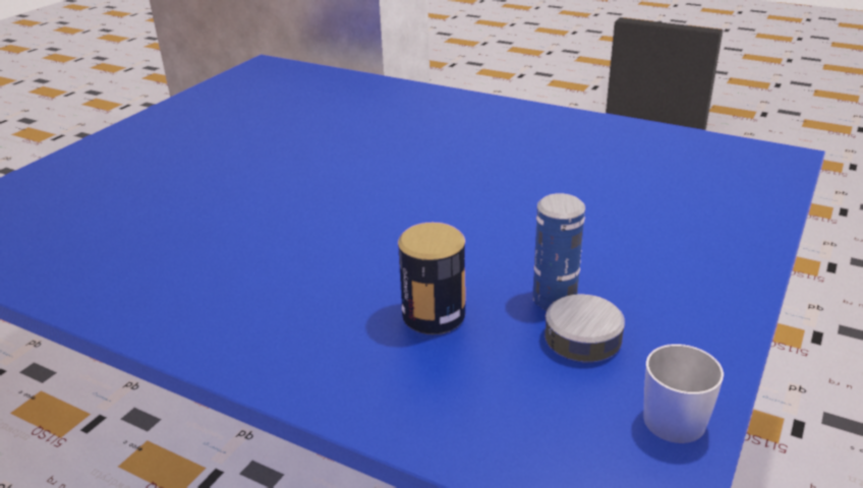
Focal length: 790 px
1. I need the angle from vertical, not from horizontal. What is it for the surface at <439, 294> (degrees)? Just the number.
0
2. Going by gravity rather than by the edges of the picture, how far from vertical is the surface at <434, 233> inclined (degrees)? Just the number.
90
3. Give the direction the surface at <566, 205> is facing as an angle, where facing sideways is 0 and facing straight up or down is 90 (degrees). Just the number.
90
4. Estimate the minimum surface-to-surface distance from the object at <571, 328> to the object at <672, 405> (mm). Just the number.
70
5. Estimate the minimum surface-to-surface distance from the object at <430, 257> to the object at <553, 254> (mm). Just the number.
84
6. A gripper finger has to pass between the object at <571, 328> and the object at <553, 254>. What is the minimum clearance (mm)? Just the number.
9
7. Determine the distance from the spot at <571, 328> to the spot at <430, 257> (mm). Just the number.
169
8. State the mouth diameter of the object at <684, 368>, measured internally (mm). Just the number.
66
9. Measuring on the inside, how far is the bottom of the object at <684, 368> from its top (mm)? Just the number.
61
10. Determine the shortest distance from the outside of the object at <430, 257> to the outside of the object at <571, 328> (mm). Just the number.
94
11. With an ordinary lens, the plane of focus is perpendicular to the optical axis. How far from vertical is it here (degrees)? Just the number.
32
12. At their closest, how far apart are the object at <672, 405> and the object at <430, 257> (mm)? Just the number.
223
